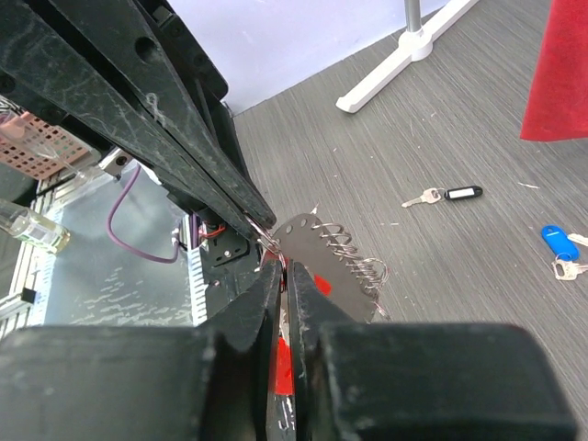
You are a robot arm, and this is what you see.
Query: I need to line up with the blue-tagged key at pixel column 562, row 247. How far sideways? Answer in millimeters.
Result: 313 millimeters to the right
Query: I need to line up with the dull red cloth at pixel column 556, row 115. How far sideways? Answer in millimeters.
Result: 248 millimeters to the right
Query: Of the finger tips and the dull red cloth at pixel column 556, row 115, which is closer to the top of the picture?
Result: the dull red cloth at pixel column 556, row 115
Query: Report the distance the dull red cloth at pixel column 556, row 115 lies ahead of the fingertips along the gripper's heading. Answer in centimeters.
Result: 20.6 centimeters
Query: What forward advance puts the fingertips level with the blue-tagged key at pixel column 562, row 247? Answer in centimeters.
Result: 15.9 centimeters
